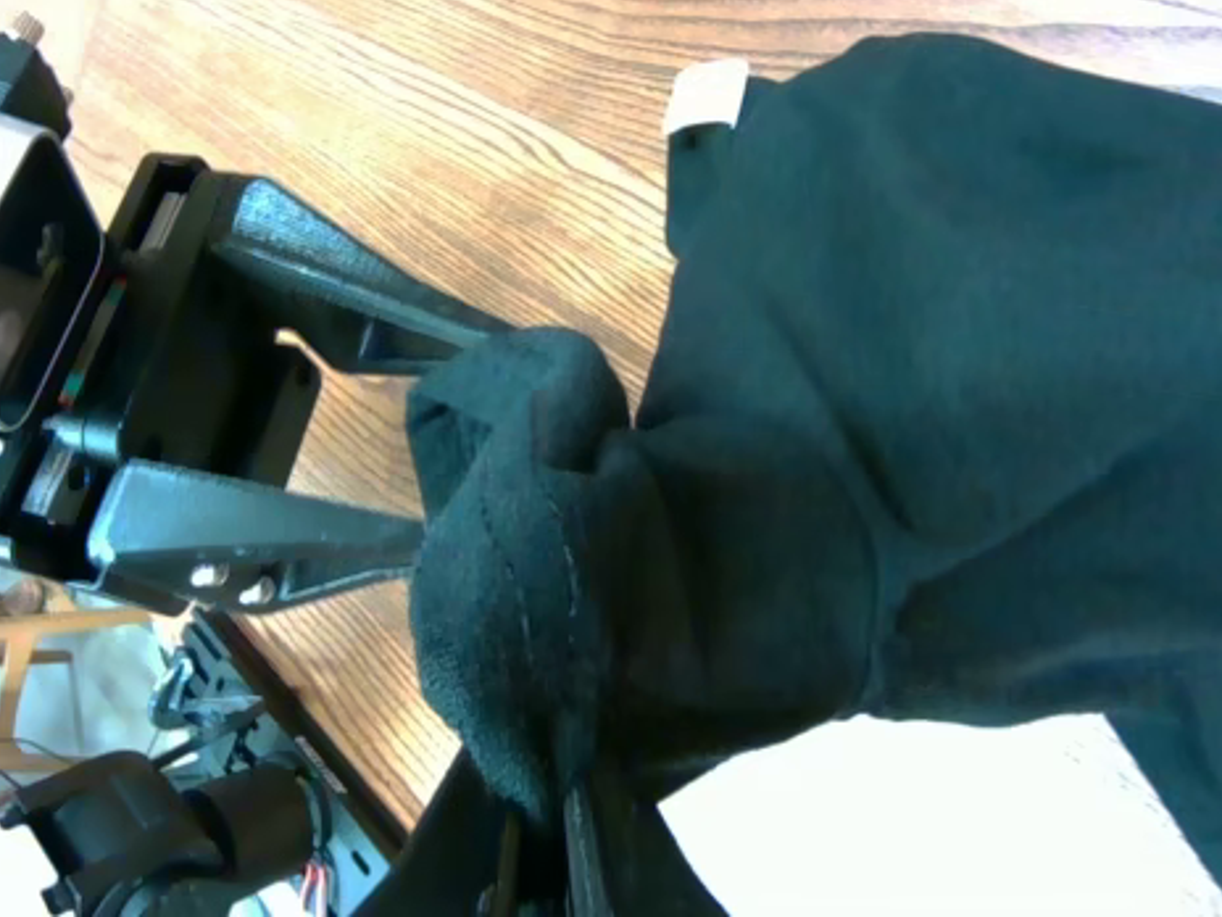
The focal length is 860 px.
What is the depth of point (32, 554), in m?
0.173
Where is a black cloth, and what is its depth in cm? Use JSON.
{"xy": [983, 496], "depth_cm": 25.6}
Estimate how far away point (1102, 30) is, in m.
0.300
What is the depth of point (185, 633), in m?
0.561
